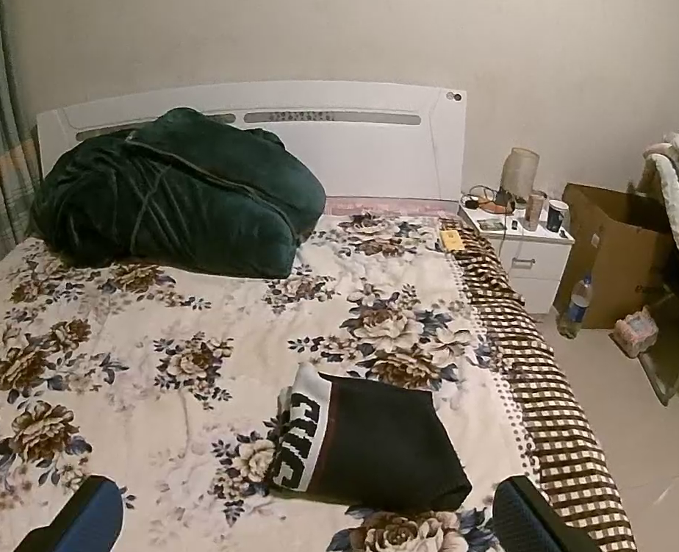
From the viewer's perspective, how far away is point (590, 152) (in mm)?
1728

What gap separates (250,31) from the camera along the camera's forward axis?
1410 millimetres

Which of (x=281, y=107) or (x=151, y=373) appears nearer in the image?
(x=151, y=373)

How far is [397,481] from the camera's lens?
2.073 feet

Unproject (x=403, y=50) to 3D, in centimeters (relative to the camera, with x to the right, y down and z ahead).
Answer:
(24.3, -83.1, 149.8)

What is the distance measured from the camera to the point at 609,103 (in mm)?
1610

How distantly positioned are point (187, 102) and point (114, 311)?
2.852ft

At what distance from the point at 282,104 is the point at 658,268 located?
1.624 m

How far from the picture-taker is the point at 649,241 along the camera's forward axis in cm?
150.2

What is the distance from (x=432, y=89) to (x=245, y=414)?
4.374 feet

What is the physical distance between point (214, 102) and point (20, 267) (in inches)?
34.25

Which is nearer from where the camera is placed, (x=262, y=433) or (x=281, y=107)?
(x=262, y=433)

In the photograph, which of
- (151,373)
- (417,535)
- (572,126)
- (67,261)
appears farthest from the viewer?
(572,126)

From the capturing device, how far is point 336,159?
1.642 metres

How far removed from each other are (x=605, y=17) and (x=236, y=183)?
164.3 centimetres

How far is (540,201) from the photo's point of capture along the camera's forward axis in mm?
1589

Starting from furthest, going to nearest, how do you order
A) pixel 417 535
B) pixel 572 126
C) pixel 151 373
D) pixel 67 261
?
pixel 572 126 → pixel 67 261 → pixel 151 373 → pixel 417 535

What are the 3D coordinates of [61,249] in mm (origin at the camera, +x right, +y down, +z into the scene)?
(-832, -108, 1180)

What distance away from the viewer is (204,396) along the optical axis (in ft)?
2.599

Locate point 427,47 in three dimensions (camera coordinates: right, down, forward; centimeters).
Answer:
(33.0, -85.0, 149.6)

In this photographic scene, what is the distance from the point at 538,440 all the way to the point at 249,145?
112.4cm

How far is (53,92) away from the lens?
54.15 inches

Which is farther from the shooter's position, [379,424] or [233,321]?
[233,321]
